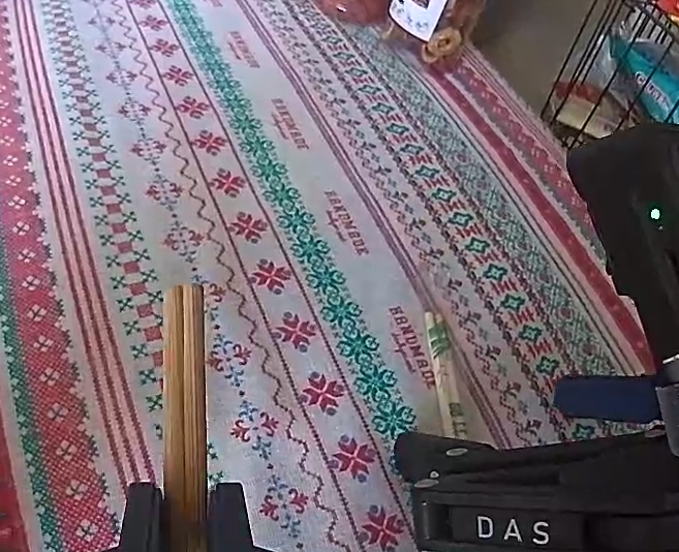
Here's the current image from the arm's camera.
### Next, the distance between the spot at pixel (520, 405) and the spot at pixel (491, 376).
Options: 0.7 inches | 1.5 inches
0.7 inches

### Which of the spot at pixel (520, 405) and the spot at pixel (311, 495) is at the front, depth-wise?
Options: the spot at pixel (520, 405) | the spot at pixel (311, 495)
the spot at pixel (311, 495)

### I want to know how far the spot at pixel (462, 225) is from the camera.
Options: 26.1 inches | 6.6 inches | 13.1 inches
13.1 inches

### What depth does the camera see the spot at pixel (112, 356) at?
Options: 4.9 inches | 8.8 inches
8.8 inches

### i need the depth for the spot at pixel (654, 512)
Options: 22.8 inches | 5.4 inches | 2.6 inches | 11.1 inches
5.4 inches

### The spot at pixel (314, 1) closer than the spot at pixel (491, 376)?
Options: No | Yes
No

### Calculate the distance from the spot at pixel (462, 225) to the spot at pixel (314, 1).
Options: 4.2 inches | 19.0 inches | 2.0 inches | 8.9 inches
8.9 inches

